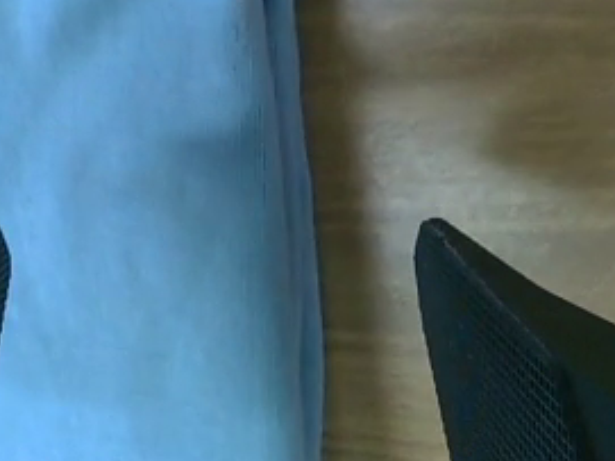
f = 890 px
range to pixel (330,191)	18.4 centimeters
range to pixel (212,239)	16.3 centimeters
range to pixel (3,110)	17.0 centimeters
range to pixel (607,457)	7.8 centimeters
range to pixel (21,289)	18.3 centimeters
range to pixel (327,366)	20.3 centimeters
